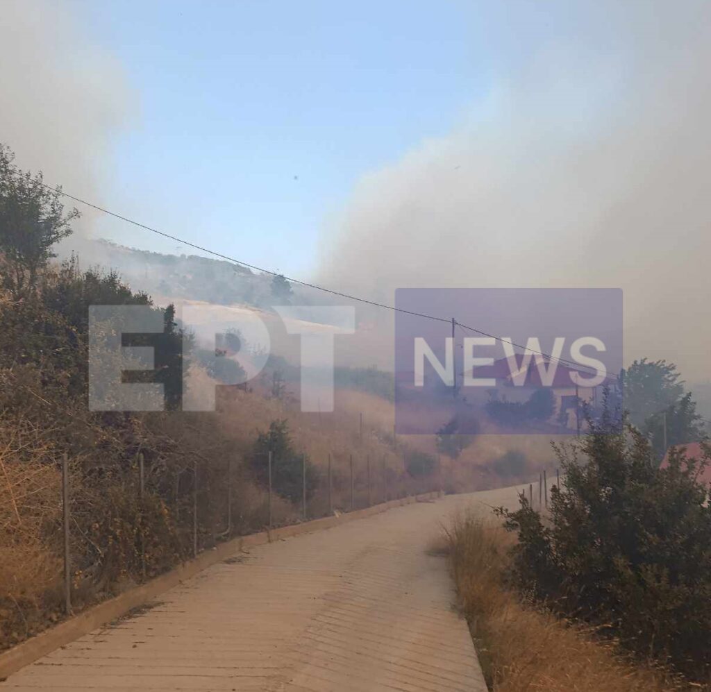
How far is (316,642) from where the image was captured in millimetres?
6602

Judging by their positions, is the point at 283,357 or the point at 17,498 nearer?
the point at 17,498

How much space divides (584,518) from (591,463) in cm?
93

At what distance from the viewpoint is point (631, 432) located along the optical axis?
33.4ft

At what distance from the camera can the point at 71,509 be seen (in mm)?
8164

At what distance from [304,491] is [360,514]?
4.76m

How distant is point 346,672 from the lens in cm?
585

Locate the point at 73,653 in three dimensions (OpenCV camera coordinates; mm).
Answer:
(-2464, 2692, 5957)

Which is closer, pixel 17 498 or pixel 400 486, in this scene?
pixel 17 498

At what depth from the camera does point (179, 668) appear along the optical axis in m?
5.62

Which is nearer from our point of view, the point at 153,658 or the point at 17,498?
the point at 153,658

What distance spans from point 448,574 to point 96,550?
226 inches

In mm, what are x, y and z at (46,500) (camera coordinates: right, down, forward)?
(-3479, 1737, 7672)

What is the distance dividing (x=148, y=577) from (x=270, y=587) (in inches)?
62.9

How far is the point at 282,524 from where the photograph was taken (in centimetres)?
1532

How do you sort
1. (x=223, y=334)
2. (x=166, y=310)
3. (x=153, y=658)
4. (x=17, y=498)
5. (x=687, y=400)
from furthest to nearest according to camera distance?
(x=223, y=334), (x=687, y=400), (x=166, y=310), (x=17, y=498), (x=153, y=658)

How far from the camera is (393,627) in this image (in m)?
7.49

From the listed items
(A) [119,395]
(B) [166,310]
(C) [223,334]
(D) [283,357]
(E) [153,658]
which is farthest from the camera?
(D) [283,357]

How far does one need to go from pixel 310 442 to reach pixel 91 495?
19.3 meters

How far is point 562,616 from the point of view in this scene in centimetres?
923

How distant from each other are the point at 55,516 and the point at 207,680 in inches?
125

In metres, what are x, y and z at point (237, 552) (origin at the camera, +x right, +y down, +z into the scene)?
(-2.08, 3.63, 11.97)

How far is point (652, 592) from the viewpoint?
28.4 feet
